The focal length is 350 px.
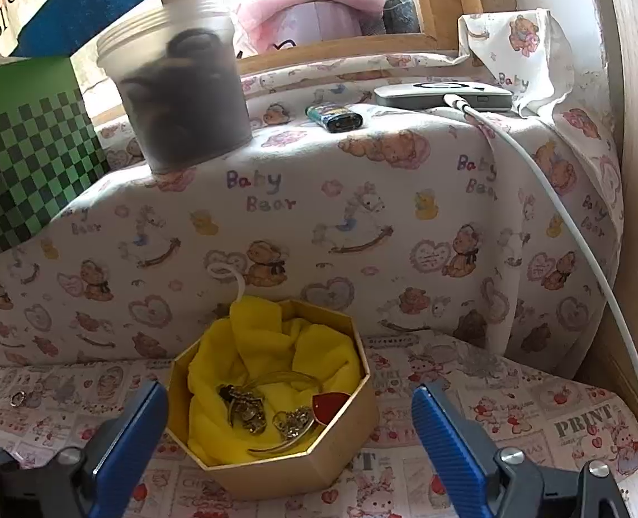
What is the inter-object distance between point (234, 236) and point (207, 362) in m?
0.082

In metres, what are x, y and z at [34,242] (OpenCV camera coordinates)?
(-0.211, -0.019, 0.192)

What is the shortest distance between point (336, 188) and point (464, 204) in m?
0.081

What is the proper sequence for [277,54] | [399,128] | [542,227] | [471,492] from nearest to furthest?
[471,492] → [399,128] → [542,227] → [277,54]

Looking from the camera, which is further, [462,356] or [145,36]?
[462,356]

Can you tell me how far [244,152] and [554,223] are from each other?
0.688 ft

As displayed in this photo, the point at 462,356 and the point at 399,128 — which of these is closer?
the point at 399,128

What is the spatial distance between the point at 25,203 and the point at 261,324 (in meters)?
0.186

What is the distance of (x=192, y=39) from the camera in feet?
0.520

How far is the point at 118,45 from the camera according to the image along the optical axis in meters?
0.147

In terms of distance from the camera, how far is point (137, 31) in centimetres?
14.3

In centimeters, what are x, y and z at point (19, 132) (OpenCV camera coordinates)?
(-20.3, -9.6, 15.7)

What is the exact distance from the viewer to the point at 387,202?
7.40 inches

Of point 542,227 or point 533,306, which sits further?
point 533,306

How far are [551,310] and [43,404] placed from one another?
45.9 cm

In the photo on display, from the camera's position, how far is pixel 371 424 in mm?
167

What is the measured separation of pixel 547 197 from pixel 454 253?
0.077 m

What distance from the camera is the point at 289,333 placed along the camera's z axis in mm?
218

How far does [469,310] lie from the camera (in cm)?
23.8

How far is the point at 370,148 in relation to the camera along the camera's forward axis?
17.5 centimetres

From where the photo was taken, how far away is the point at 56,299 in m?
0.223

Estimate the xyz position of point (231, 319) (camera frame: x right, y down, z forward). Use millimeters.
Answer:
(-54, 37, 205)

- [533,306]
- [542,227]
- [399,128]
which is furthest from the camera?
[533,306]
